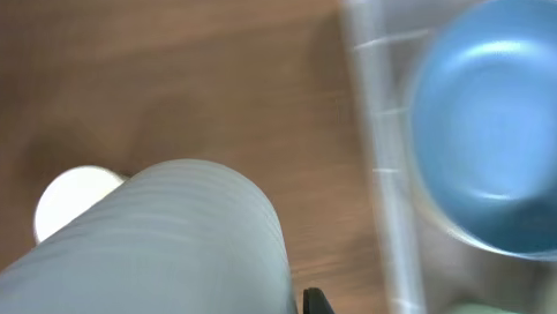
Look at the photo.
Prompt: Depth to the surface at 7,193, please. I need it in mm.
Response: 399 mm

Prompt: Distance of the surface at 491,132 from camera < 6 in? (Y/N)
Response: N

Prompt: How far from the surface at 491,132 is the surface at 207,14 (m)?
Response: 0.304 m

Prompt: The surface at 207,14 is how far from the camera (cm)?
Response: 40.1 cm

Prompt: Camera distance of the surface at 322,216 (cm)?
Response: 36.0 cm

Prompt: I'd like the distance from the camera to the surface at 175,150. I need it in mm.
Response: 384 mm

